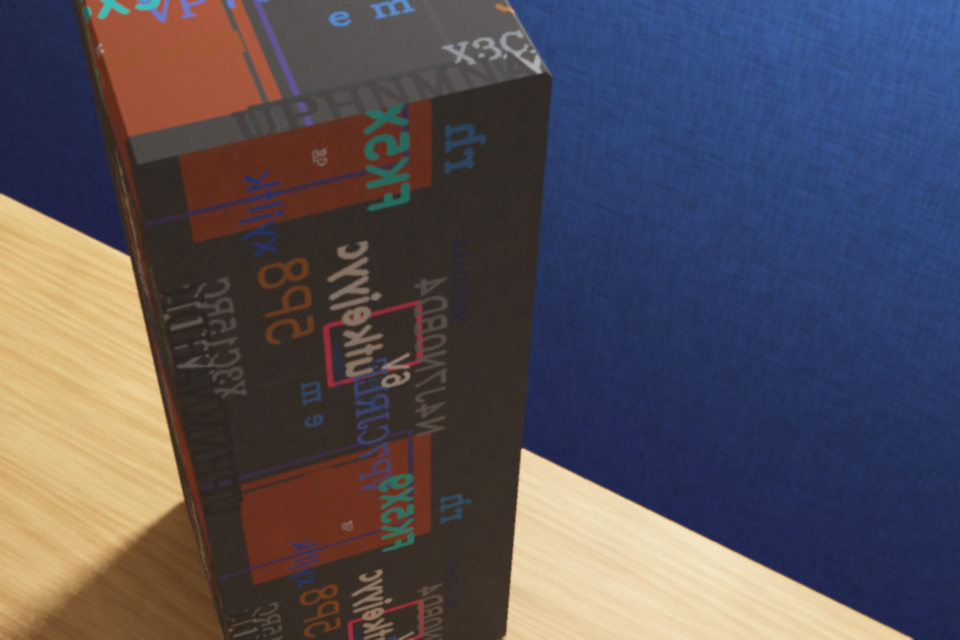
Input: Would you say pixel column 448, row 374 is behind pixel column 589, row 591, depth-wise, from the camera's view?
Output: no
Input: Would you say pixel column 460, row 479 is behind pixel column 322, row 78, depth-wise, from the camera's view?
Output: yes
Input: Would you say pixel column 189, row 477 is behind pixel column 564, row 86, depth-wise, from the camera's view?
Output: no
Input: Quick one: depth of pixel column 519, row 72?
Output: 25.8 centimetres
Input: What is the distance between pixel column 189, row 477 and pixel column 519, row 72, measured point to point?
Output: 14.2 centimetres
